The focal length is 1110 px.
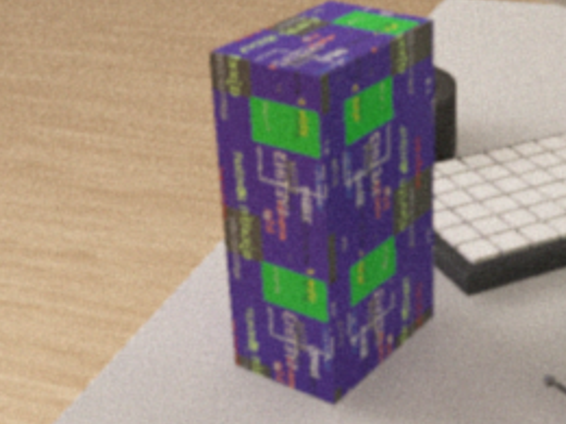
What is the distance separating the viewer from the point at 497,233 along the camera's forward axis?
603mm

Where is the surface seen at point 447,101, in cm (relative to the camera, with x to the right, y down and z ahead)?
(10.5, -7.1, 69.7)

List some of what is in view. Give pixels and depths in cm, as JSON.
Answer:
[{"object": "box", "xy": [327, 192], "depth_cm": 45.6}]

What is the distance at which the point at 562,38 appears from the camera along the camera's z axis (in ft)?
3.06

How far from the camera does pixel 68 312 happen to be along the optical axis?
181.7 cm

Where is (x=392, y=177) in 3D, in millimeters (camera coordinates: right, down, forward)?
(49, -16, 495)

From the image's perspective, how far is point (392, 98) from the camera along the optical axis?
1.571 feet

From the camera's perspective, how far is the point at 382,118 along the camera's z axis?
0.48 meters

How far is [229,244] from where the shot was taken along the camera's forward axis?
0.51m

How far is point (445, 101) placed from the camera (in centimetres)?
69.5

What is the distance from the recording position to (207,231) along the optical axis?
6.650ft
